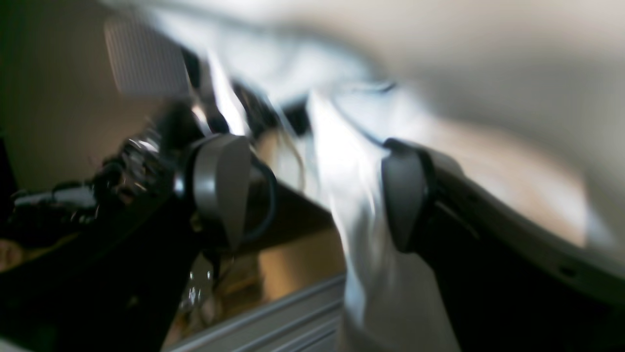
From the camera's point of view, is pixel x=597, y=96 more than 20cm away? Answer yes or no. Answer: No
Check whether pixel x=526, y=64 lies at a greater depth than pixel x=621, y=21. Answer yes or no. Answer: Yes
So how far away from us is pixel x=612, y=38 in this picture? Answer in cm. Answer: 10.2cm
distance camera pixel x=589, y=57
Answer in cm. Answer: 10.9cm
What is the direct line distance between pixel x=621, y=21 and pixel x=526, y=64? Answer in cm. Answer: 3.3cm
Depth reading at pixel x=535, y=22? Answer in cm. Answer: 12.2cm
I'd like the distance from the camera to pixel x=542, y=105. Answer in cm. Answer: 12.6cm
